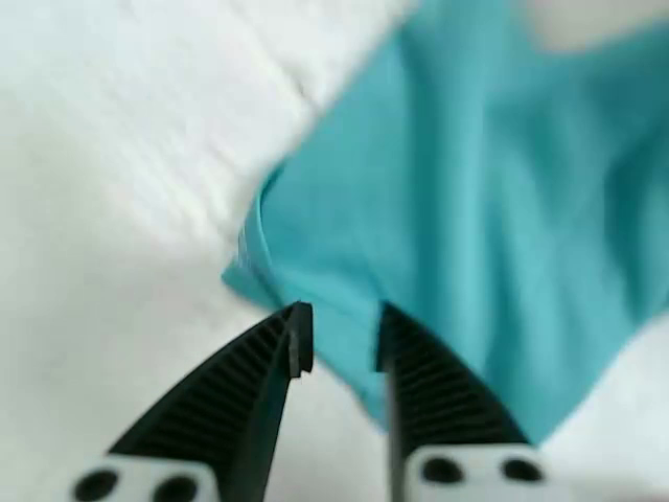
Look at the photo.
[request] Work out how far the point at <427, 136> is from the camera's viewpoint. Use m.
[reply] 0.181 meters
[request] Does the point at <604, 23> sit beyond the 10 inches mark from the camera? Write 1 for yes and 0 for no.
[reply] 0
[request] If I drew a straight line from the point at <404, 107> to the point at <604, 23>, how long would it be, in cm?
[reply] 7.2 centimeters
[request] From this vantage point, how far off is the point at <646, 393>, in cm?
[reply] 19.4 centimeters
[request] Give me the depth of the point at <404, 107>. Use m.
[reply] 0.180 meters
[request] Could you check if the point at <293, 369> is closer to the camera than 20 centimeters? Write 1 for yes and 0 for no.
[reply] 1
